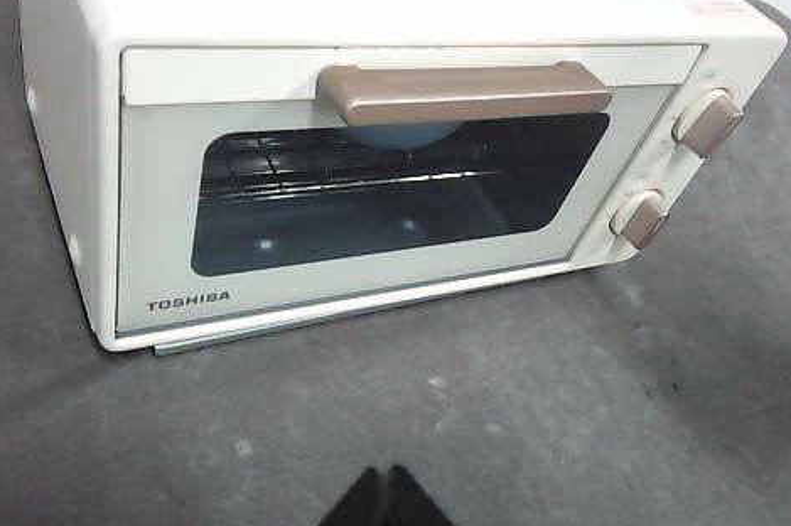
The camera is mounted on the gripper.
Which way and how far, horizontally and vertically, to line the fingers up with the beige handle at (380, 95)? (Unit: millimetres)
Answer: 4 left, 43 up
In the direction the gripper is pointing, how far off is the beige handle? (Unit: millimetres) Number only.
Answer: 197
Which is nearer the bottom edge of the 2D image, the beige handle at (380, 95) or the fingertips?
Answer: the fingertips
